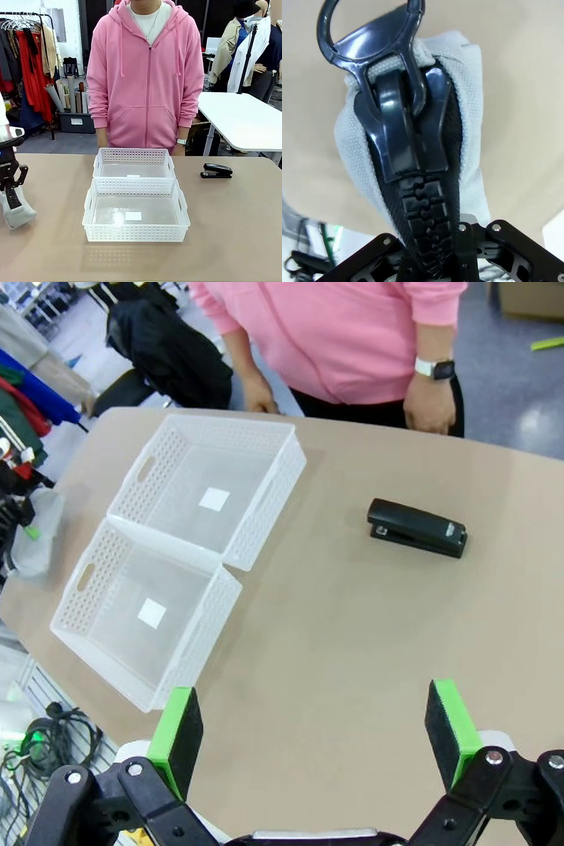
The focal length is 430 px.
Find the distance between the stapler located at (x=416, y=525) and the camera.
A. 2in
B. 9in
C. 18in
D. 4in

C

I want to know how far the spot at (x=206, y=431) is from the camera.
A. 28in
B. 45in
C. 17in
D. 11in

A

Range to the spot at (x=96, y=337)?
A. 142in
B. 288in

A

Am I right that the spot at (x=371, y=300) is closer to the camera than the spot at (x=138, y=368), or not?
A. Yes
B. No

A

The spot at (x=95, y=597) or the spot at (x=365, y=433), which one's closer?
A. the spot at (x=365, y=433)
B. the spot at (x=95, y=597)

A

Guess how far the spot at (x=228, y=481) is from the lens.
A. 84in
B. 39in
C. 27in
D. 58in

C

